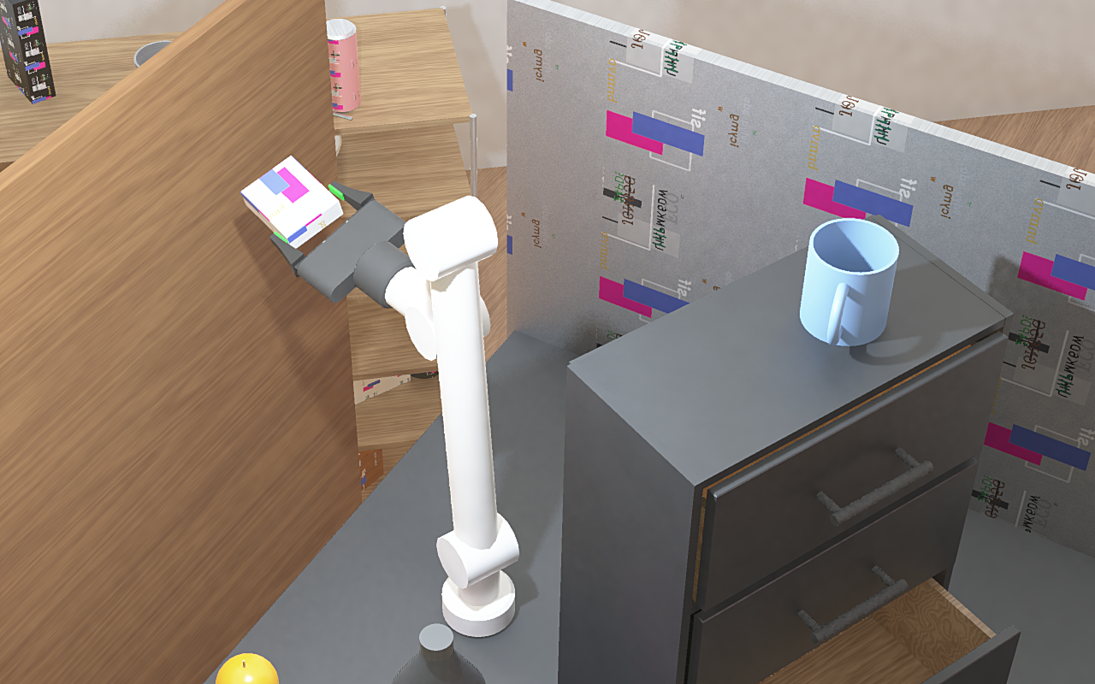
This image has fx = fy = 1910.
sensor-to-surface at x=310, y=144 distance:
2.38 metres
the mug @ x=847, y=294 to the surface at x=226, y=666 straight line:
0.77 metres
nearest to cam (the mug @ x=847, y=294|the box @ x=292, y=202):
The mug
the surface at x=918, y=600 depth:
1.99 metres
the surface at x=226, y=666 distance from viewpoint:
1.97 metres
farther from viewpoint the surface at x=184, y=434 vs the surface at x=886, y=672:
The surface at x=184, y=434
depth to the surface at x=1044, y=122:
4.24 metres
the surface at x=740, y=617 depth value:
1.72 metres
